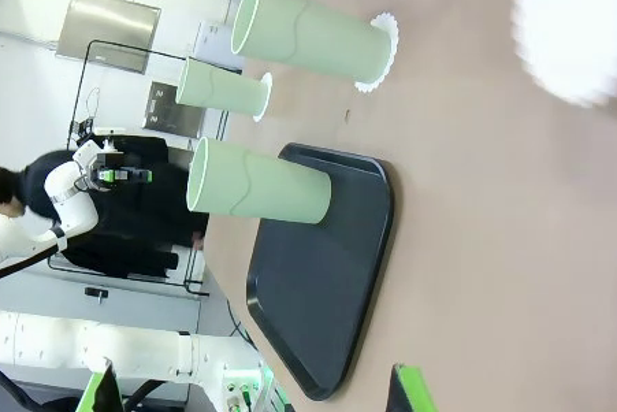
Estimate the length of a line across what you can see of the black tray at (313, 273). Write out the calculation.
Real span ≈ 26.5 cm
Edges: (287, 367), (345, 153)
Apparent span = √((345 − 287)² + (367 − 153)²) = 222 px
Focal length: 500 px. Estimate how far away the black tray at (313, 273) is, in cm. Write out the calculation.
Depth = focal length × real span / apparent span = 500 × 26.5 / 222 = 59.7 cm
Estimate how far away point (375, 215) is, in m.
0.479
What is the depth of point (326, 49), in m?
0.479
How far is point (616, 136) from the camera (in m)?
0.230
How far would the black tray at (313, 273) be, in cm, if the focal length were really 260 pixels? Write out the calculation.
Depth = focal length × real span / apparent span = 260 × 26.5 / 222 = 31.0 cm
